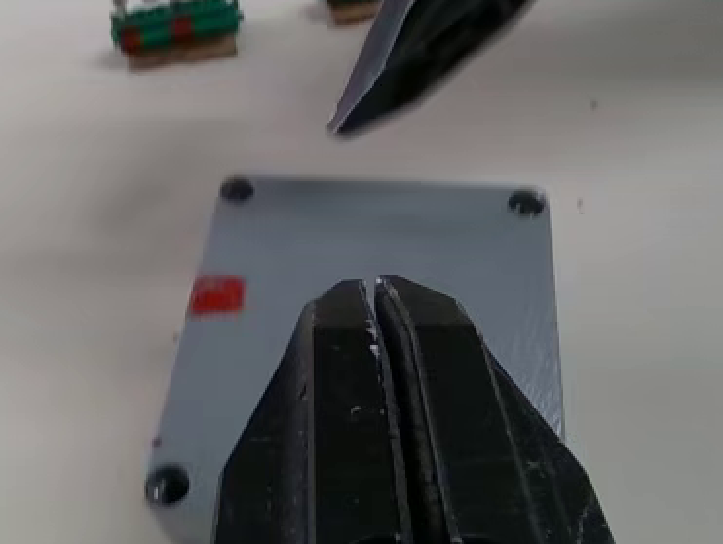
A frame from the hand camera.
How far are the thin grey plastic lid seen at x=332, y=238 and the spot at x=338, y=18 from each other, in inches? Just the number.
6.1
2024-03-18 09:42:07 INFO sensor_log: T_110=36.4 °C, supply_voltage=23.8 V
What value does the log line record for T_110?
The log line records T_110 as 36.4 °C.
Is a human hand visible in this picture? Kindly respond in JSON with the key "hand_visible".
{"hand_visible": false}
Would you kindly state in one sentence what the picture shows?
The picture shows the black jaws of a gripper above a flat grey panel resting on a pale surface.
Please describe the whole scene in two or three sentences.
A flat grey panel with dark round spots near its corners and a small red patch towards its left side lies on a pale surface. Black gripper jaws extend over it from the bottom of the view, and another dark, angular object reaches in from the top. Part of a green and red item on a brownish base is visible at the upper left.
